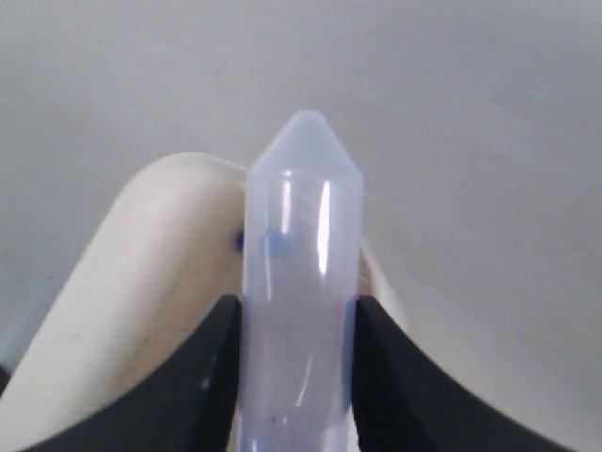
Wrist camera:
Query: What distance separates the spot at (x=77, y=92) from the camera?
Result: Approx. 574 mm.
Query: What distance separates the spot at (x=162, y=59) from the camera?
Result: Approx. 535 mm.
Query: What distance separates the spot at (x=564, y=292) from the camera?
Result: Approx. 311 mm.
Query: What distance separates the spot at (x=178, y=88) from the camera?
Result: Approx. 510 mm.
